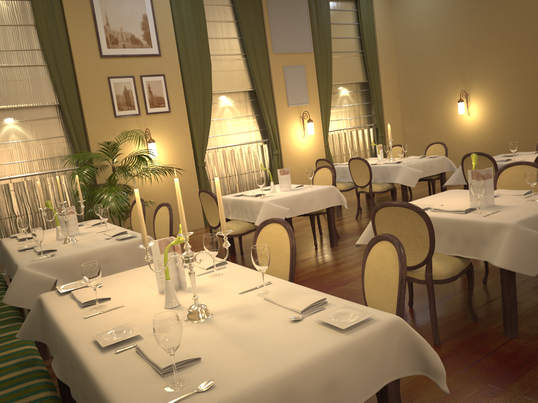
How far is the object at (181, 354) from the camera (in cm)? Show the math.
Opposite edges: (141, 356), (200, 356)
Physical size ≈ 20.9 cm
Apparent size = 200 - 141 = 59 px
Focal length ≈ 470 px
Depth = focal length · physical size / apparent size = 470 · 20.9 / 59 = 166.5 cm
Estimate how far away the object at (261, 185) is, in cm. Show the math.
Opposite edges: (260, 176), (261, 197)
Physical size ≈ 25.1 cm
Apparent size = √((261 - 260)² + (197 - 176)²) = 21 px
Depth = focal length · physical size / apparent size = 470 · 25.1 / 21 = 561.8 cm
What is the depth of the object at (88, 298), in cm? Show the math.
Opposite edges: (71, 291), (110, 298)
Physical size ≈ 20.8 cm
Apparent size = √((110 - 71)² + (298 - 291)²) = 40 px
Depth = focal length · physical size / apparent size = 470 · 20.8 / 40 = 244.4 cm
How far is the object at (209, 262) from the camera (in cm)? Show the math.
Opposite edges: (197, 254), (226, 263)
Physical size ≈ 18.3 cm
Apparent size = √((226 - 197)² + (263 - 254)²) = 30 px
Depth = focal length · physical size / apparent size = 470 · 18.3 / 30 = 286.7 cm
